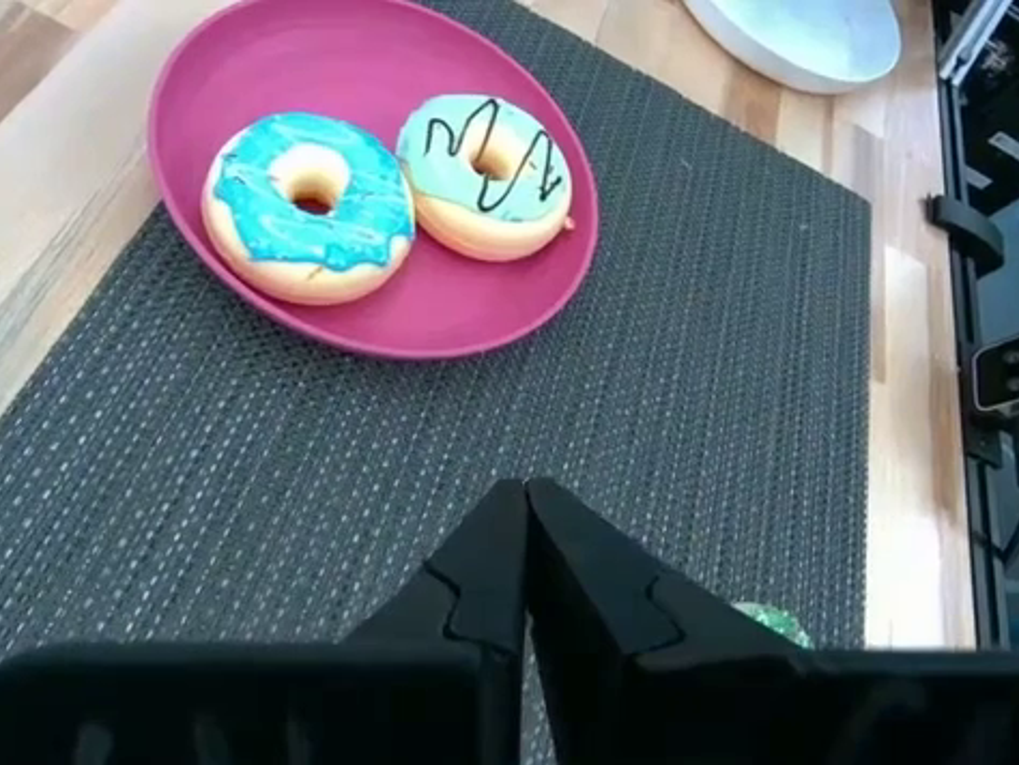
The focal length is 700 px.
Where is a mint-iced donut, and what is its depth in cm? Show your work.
Pixel: (486, 168)
Opposite edges: (463, 95), (513, 258)
Span in the image = √((513 − 463)² + (258 − 95)²) = 170 px
True span ≈ 8.0 cm
Depth = focal length × true span / span in the image = 700 × 8.0 / 170 = 32.9 cm
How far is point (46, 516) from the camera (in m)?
0.227
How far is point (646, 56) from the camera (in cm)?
43.5
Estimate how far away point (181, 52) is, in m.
0.284
